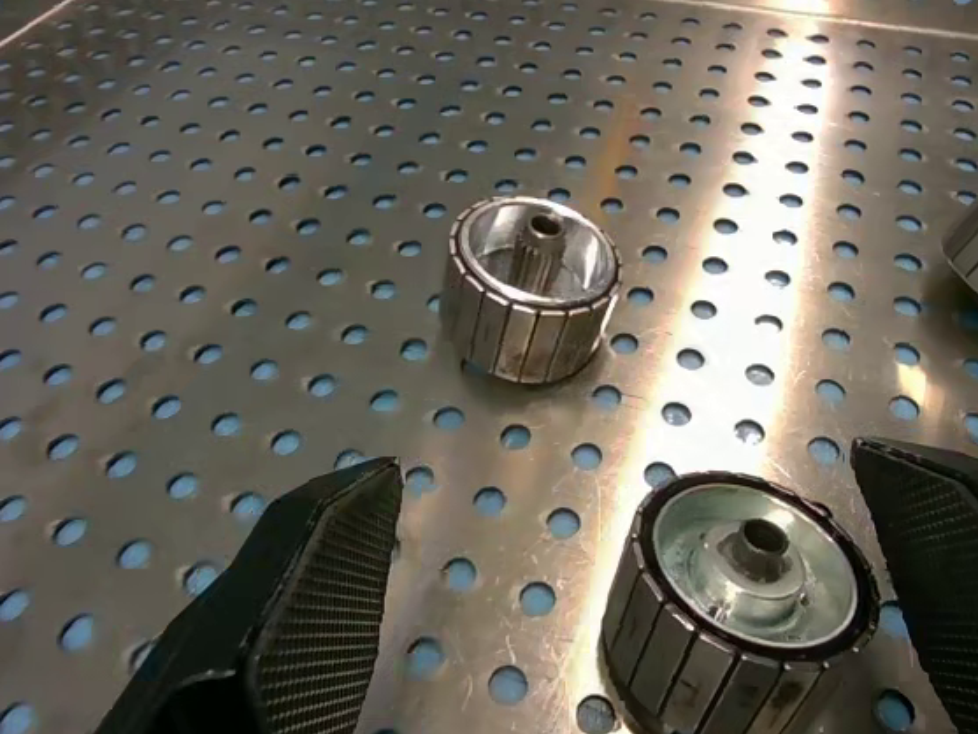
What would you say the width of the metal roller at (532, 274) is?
To fit around the metal roller at (532, 274), the fingers should spread 3.5 centimetres.
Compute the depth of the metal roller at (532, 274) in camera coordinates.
The estimated depth of the metal roller at (532, 274) from the camera is 14.5 centimetres.
